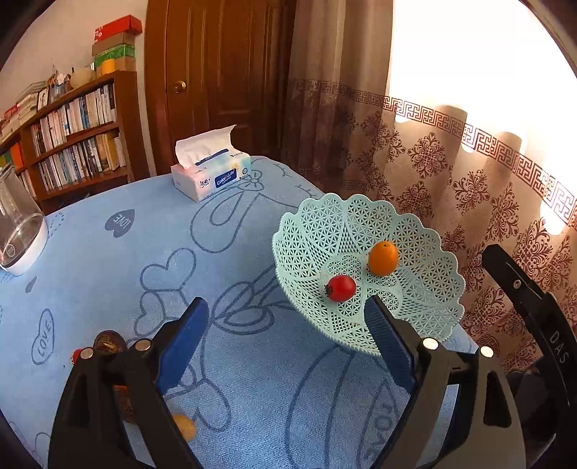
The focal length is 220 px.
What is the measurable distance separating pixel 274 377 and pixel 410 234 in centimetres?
23.6

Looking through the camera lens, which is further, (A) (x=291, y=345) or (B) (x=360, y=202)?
(B) (x=360, y=202)

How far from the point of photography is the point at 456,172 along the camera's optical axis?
372 mm

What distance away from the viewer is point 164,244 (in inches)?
10.60

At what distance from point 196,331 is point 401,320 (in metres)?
0.09

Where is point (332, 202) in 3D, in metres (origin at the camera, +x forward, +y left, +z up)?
(0.279, -0.060, 0.046)

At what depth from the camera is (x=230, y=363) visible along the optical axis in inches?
6.66

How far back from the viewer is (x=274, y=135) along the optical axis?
1.22 m

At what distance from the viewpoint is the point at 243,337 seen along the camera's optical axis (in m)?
0.19

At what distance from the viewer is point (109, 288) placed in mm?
205

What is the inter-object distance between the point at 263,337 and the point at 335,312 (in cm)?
7.8

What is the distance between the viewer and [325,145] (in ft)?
2.83

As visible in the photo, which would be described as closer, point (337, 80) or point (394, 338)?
point (394, 338)

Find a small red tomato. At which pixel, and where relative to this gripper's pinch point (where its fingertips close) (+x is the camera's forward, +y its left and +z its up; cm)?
(340, 287), offset (7.9, -5.3, -1.4)

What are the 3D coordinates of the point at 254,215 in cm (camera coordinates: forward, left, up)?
(32.6, 4.7, 3.3)

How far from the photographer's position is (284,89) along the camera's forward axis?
1059 mm

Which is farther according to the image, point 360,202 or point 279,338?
point 360,202

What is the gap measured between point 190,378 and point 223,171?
319 millimetres
